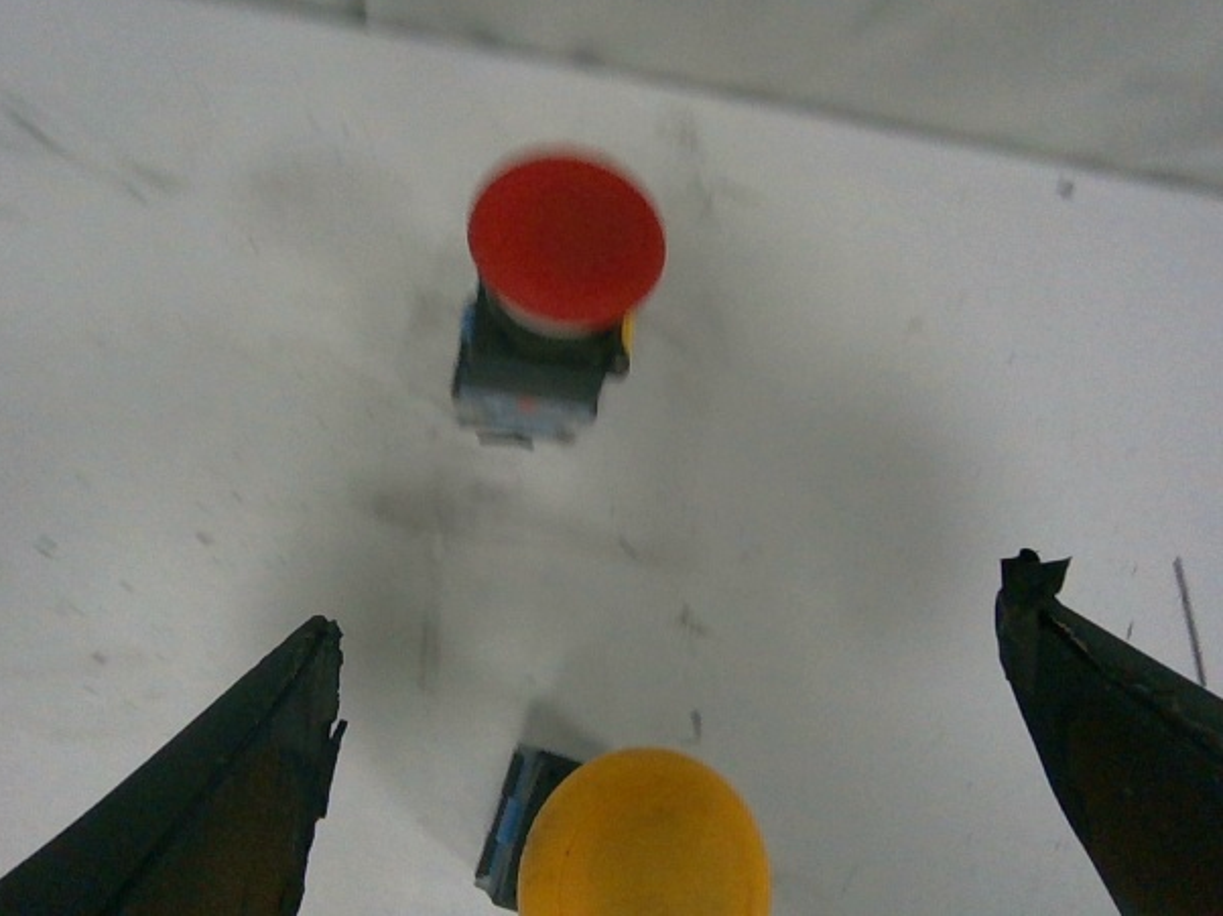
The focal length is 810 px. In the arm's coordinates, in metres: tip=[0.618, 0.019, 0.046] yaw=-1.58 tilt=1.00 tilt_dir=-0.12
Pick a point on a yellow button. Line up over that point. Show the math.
Yellow button: at (634, 835)
Going straight down, the gripper lands at: (529, 723)
Offset right in the image: about 0.007 m
Offset up in the image: about -0.025 m
Image right, in the arm's axes = (cos(yaw), sin(yaw)) = (cos(-1.58), sin(-1.58)) = (-0.009, -1.000)
Image up, in the arm's axes = (-sin(yaw), cos(yaw)) = (1.000, -0.009)
Move = offset right * image right + offset up * image up = 0.007 * (-0.009, -1.000) + (-0.025) * (1.000, -0.009) = (-0.025, -0.007) m
Goal = tip + move = (0.618, 0.019) + (-0.025, -0.007) = (0.593, 0.012) m
Distance to move = sqrt((-0.025)^2 + (-0.007)^2) = 0.026 m
Lined up before the move (within 0.02 m)? 0.026 >= 0.02, so no
